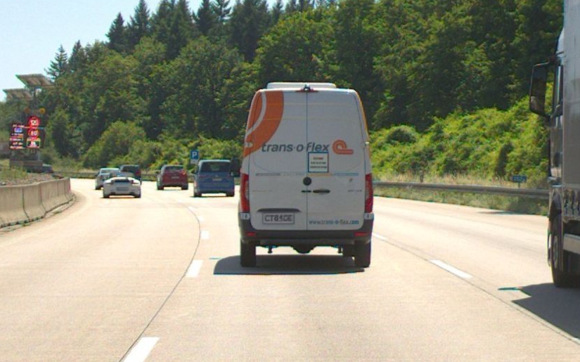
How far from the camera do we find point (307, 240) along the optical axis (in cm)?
3315

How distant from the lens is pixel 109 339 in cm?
2143

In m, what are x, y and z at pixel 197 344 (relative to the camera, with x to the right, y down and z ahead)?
(-0.79, 1.40, 20.78)

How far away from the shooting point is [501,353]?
19.9 meters

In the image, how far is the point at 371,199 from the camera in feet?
109

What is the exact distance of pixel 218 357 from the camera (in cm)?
1961

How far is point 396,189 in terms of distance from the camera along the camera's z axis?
33351 millimetres

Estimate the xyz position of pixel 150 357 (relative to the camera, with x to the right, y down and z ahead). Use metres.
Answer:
(-1.13, 1.41, 19.48)

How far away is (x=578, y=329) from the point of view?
23116 millimetres

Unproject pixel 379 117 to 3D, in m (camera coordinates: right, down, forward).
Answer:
(1.25, -0.87, 33.34)

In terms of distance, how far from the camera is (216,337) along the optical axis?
21739 mm

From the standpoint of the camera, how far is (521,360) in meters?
19.5
